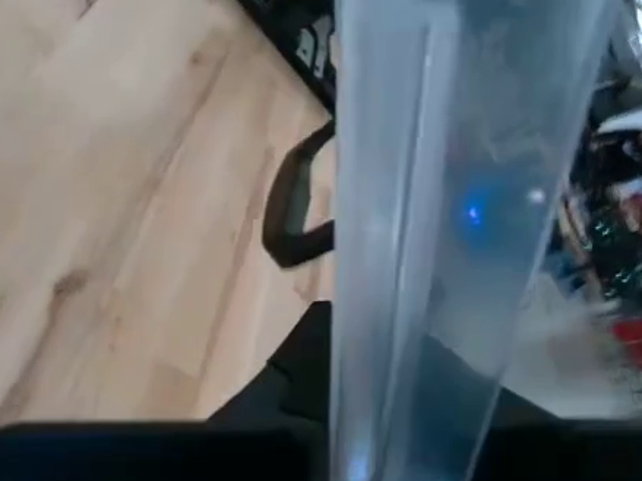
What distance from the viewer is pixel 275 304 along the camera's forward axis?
482mm

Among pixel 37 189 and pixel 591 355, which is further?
pixel 591 355

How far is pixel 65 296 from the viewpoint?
0.310 metres

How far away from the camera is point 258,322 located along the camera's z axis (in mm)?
455

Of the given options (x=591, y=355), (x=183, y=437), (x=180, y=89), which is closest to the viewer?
(x=183, y=437)

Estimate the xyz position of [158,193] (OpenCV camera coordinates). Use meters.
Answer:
(-0.140, -0.040, 0.403)

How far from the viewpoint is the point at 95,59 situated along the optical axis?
39.1 centimetres

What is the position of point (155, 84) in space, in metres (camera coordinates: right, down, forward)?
(-0.155, -0.147, 0.440)

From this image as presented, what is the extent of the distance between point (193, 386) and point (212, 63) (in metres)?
0.346

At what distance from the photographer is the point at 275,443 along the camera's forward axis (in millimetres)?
34

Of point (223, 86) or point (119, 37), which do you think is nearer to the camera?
point (119, 37)

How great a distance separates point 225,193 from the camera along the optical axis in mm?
473

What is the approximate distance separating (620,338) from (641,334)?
0.142m

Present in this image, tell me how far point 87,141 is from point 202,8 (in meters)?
0.262

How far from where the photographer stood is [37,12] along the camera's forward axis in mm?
359

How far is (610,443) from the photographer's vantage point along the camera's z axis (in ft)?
0.122

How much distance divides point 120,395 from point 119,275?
0.086 meters
